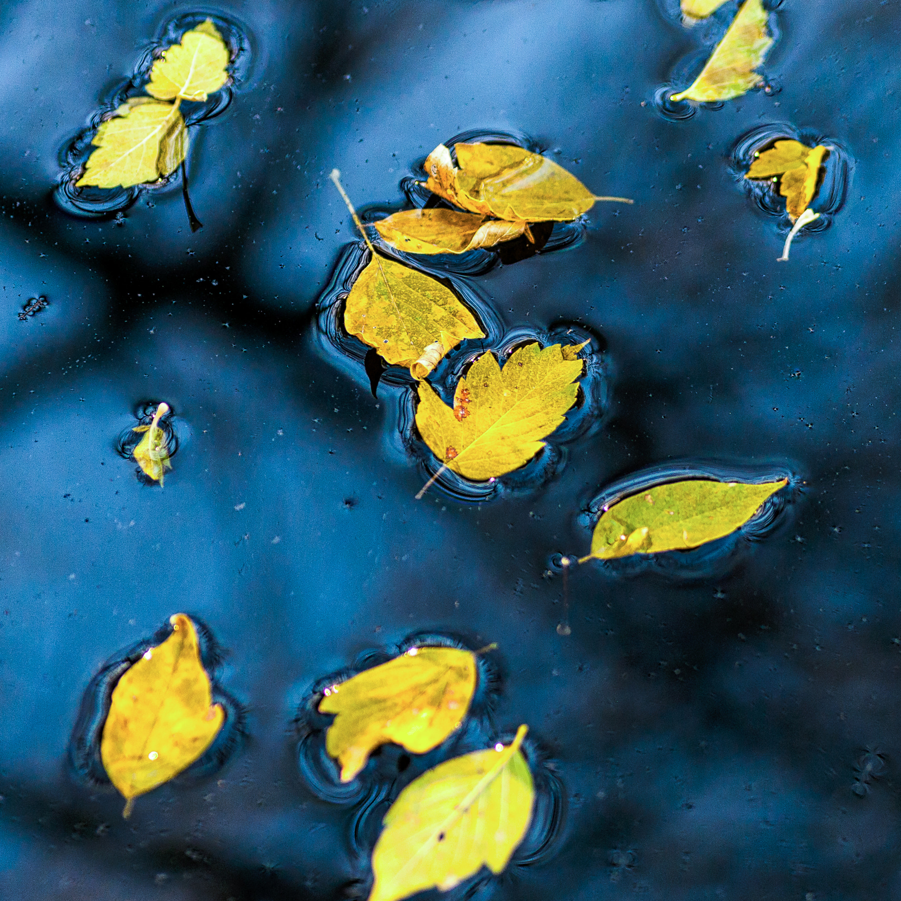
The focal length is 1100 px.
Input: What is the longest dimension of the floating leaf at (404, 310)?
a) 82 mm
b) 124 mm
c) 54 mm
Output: c
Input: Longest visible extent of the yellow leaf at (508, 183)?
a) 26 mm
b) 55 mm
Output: b
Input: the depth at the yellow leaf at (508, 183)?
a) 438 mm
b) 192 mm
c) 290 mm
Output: c
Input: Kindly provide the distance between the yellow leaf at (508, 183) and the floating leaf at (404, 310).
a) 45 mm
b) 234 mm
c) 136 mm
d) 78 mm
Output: a
